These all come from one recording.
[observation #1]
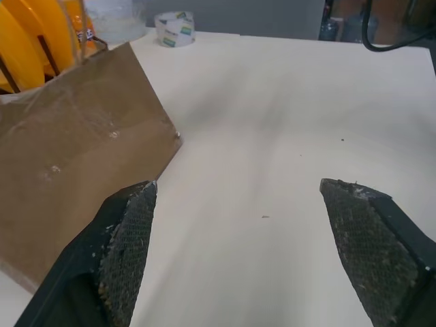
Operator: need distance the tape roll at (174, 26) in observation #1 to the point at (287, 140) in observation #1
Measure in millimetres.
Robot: 419 millimetres
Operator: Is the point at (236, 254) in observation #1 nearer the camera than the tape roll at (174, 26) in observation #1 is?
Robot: yes
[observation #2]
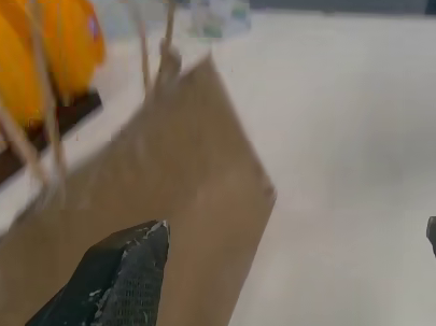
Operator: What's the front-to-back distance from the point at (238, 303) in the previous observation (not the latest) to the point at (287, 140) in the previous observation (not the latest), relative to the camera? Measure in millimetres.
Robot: 141 millimetres
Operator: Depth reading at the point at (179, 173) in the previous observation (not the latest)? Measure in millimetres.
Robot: 295 millimetres
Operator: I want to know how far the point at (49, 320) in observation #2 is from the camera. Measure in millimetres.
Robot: 64 millimetres
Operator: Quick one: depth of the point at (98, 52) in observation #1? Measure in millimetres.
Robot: 233 millimetres
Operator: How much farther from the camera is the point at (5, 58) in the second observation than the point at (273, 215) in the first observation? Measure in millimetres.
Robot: 131 millimetres
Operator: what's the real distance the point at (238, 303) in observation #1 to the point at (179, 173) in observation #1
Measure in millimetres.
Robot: 149 millimetres
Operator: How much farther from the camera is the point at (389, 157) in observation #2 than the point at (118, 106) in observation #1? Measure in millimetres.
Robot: 103 millimetres
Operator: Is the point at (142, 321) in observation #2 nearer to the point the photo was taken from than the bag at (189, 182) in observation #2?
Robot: yes
